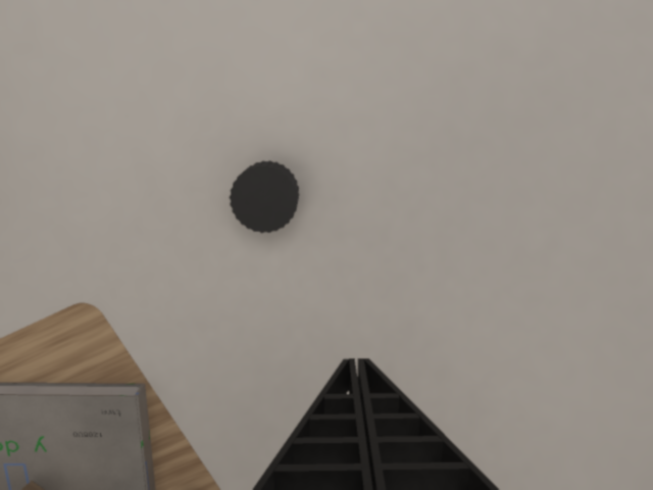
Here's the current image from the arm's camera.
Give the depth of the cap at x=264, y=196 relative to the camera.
228 mm
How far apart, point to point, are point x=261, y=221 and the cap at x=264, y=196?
13 mm
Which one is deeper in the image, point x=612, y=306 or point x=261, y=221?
point x=612, y=306
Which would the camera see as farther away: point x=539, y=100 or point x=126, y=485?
point x=126, y=485
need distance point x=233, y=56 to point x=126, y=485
274 mm
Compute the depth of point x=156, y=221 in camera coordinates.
256 mm
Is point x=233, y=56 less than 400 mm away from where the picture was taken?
yes
